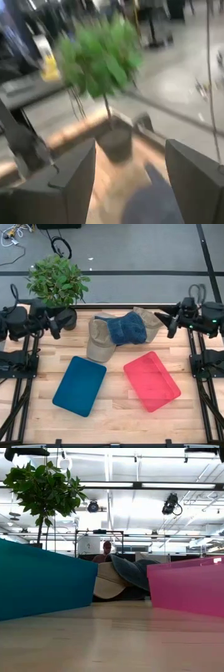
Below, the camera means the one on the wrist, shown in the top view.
How much do I need to move up or down, in my own frame, to center the gripper on the blue hat seen at (155, 202)? (Unit: centimeters) Reply in plain English. To bring the jaws onto the blue hat seen at (155, 202) vertically in the wrist view, the gripper should travel 25.2cm down.
How far must I push the gripper forward so the fingertips line up with the blue hat seen at (155, 202)? (Unit: centimeters) Reply in plain English. The approach-axis offset between the TCP and the blue hat seen at (155, 202) is 21.7cm.
What direction, left or right, puts the gripper in line with the blue hat seen at (155, 202)? Reply in plain English. Measured against the claw, the blue hat seen at (155, 202) lies right.
